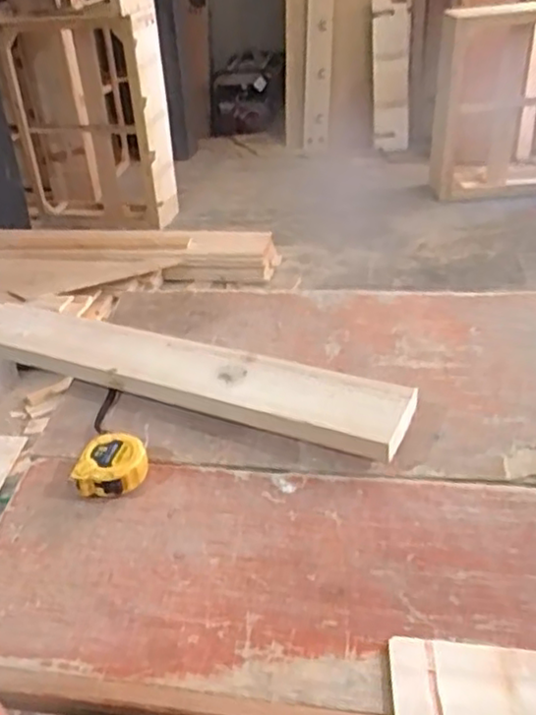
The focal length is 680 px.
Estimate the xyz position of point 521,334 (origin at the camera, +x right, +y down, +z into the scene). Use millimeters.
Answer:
(305, -26, 874)

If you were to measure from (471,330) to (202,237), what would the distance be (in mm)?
1909

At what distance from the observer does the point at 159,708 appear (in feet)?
1.538

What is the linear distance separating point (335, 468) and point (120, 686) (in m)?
0.299

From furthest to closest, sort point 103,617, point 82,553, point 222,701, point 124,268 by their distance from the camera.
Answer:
point 124,268, point 82,553, point 103,617, point 222,701

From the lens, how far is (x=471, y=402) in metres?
0.769

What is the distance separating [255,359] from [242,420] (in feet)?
0.287

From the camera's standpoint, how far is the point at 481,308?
0.934 metres

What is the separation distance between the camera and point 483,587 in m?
0.560

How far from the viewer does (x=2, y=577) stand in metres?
0.563

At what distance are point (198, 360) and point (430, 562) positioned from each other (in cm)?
33.7

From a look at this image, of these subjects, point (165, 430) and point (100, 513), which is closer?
point (100, 513)

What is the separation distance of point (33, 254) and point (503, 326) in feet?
7.627

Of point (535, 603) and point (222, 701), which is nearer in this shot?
point (222, 701)

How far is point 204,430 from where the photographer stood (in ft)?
2.421

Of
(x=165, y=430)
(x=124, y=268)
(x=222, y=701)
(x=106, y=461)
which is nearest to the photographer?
(x=222, y=701)

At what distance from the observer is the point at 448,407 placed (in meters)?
0.763

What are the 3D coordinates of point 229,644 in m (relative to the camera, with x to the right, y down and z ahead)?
(-0.031, 0.220, 0.511)

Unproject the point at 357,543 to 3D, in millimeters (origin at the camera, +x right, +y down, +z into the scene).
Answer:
(75, 164, 603)

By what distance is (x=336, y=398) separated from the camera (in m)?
0.710

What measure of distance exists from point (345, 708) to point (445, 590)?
134 millimetres

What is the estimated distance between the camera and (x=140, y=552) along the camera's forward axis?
589 mm

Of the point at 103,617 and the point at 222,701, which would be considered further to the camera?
the point at 103,617
